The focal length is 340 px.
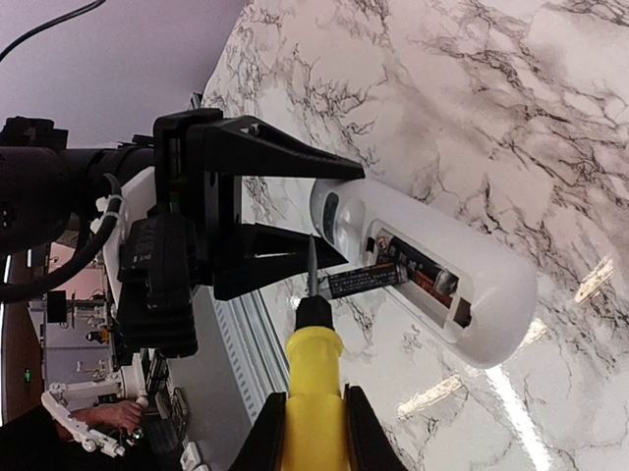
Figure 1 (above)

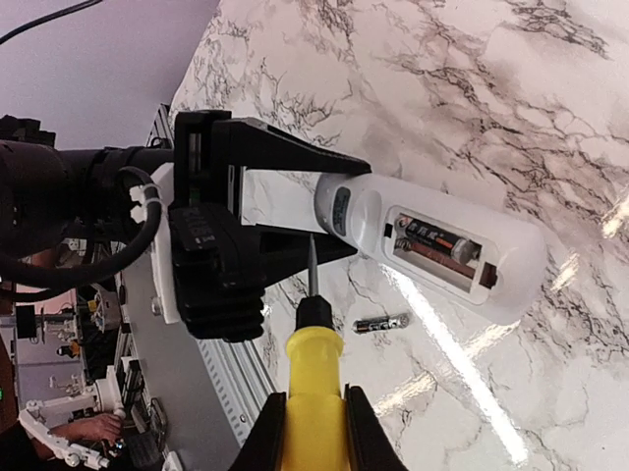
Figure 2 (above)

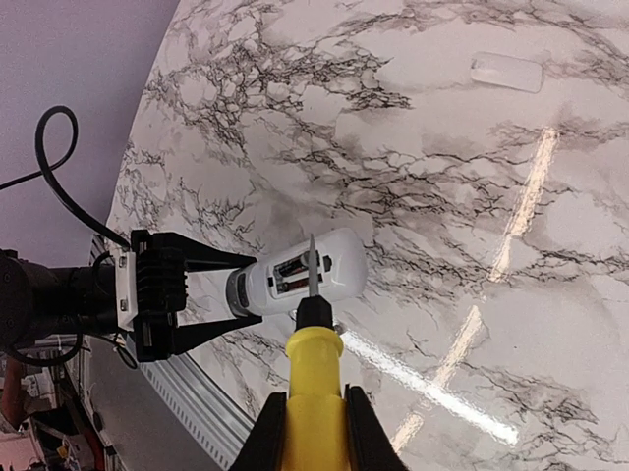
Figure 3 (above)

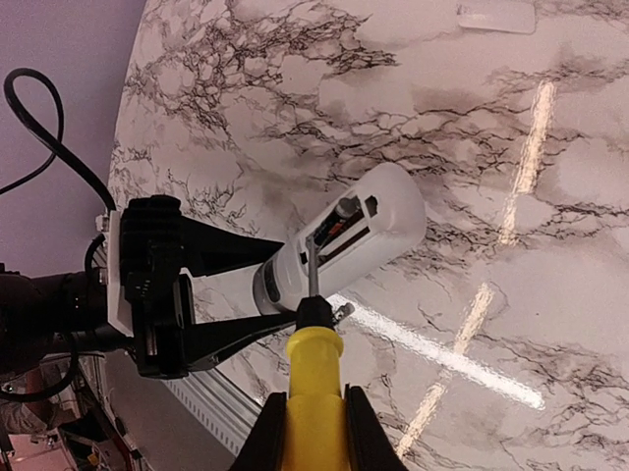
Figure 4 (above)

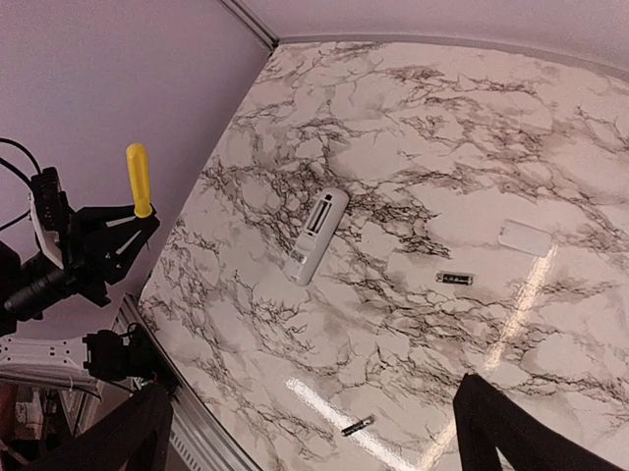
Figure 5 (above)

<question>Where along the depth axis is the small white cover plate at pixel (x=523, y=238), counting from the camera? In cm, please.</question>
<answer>Approx. 31.9 cm.</answer>
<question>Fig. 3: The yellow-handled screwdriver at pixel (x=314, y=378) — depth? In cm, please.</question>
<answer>Approx. 8.9 cm.</answer>
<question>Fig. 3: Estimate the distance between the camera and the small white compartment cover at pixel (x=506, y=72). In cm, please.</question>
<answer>Approx. 22.2 cm.</answer>
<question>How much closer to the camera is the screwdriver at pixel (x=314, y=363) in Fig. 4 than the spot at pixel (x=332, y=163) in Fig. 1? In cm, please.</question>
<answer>7.1 cm.</answer>
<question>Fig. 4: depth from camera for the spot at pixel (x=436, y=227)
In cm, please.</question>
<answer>Approx. 23.6 cm.</answer>
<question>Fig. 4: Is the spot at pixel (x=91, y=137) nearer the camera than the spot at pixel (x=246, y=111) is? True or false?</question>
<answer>False.</answer>
